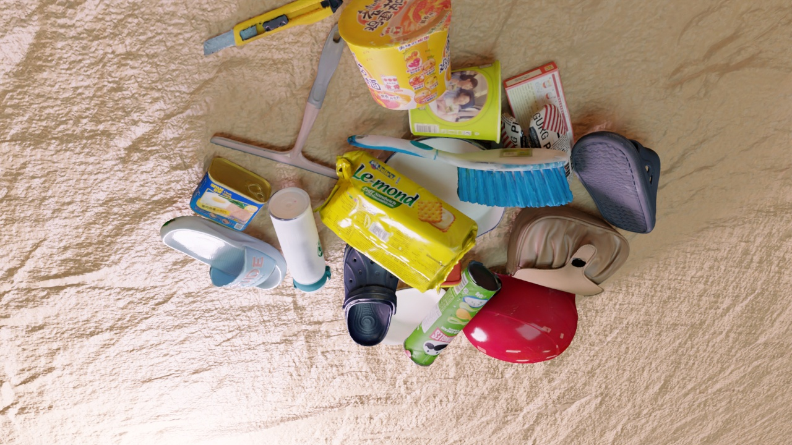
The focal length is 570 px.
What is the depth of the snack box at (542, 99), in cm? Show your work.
Opposite edges: (548, 62), (570, 150)
Actual size ≈ 13.5 cm
Apparent size = √((570 − 548)² + (150 − 62)²) = 91 px
Distance = focal length × actual size / apparent size = 570 × 13.5 / 91 = 84.6 cm
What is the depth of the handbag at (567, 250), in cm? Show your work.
Opposite edges: (507, 250), (629, 250)
Actual size ≈ 21.0 cm
Apparent size = 629 − 507 = 122 px
Distance = focal length × actual size / apparent size = 570 × 21.0 / 122 = 98.1 cm
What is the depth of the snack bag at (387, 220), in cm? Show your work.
Opposite edges: (336, 158), (473, 247)
Actual size ≈ 25.0 cm
Apparent size = √((473 − 336)² + (247 − 158)²) = 163 px
Distance = focal length × actual size / apparent size = 570 × 25.0 / 163 = 87.4 cm
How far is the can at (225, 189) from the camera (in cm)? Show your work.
Opposite edges: (202, 178), (262, 207)
Actual size ≈ 10.5 cm
Apparent size = √((262 − 202)² + (207 − 178)²) = 67 px
Distance = focal length × actual size / apparent size = 570 × 10.5 / 67 = 89.3 cm
